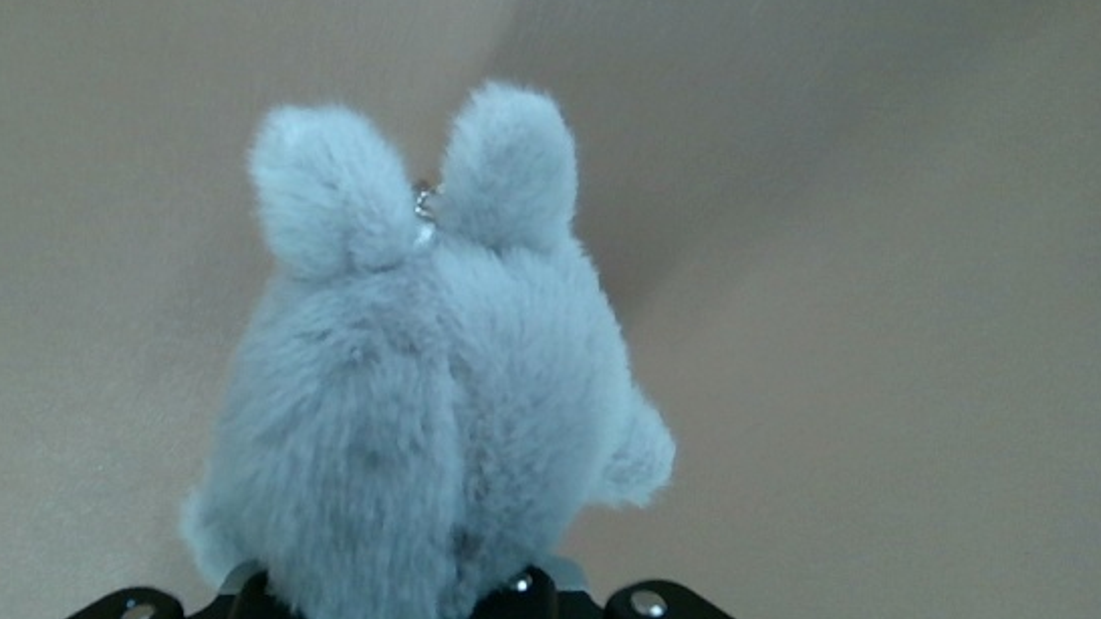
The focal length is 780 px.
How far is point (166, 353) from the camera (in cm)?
22.4
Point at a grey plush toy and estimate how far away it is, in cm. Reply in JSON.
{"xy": [432, 404], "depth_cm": 12.5}
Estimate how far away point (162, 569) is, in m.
0.233
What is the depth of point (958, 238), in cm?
21.7
